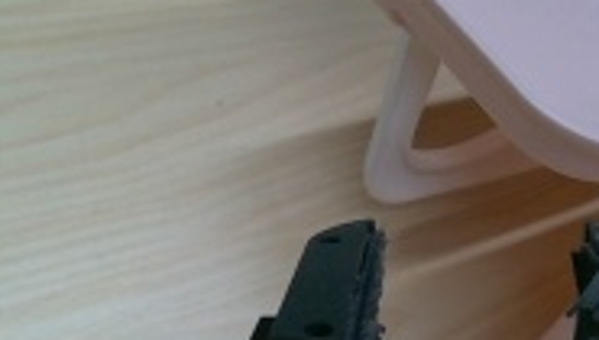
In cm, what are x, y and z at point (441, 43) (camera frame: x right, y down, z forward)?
(3.9, -3.4, 19.0)

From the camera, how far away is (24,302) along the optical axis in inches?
9.40

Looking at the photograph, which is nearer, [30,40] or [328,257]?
[328,257]

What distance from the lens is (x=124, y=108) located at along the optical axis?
0.978 feet

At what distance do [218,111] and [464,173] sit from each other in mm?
105

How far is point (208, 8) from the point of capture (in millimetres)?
346

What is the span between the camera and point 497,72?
0.170 metres

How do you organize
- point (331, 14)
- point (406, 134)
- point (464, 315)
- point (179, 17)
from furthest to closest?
point (331, 14) → point (179, 17) → point (464, 315) → point (406, 134)

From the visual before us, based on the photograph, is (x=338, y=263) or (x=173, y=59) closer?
(x=338, y=263)

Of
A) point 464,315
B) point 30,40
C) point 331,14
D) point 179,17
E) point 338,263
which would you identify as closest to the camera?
point 338,263

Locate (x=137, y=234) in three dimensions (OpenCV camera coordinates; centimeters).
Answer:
(-5.6, 2.4, 26.1)

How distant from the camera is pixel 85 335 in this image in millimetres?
234

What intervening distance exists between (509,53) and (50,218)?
16.6cm

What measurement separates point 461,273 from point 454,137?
2.96 inches

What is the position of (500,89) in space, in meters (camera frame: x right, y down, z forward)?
(0.050, -0.020, 0.171)

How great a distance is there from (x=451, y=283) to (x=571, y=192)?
0.088m

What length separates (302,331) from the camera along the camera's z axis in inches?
3.01

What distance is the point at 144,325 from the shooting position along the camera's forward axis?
23.9 cm

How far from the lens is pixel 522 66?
219 mm

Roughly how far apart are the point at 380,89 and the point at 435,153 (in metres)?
0.074

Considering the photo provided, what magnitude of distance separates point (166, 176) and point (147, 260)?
38mm

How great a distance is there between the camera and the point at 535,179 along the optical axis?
0.317 m

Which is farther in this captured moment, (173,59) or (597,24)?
(173,59)
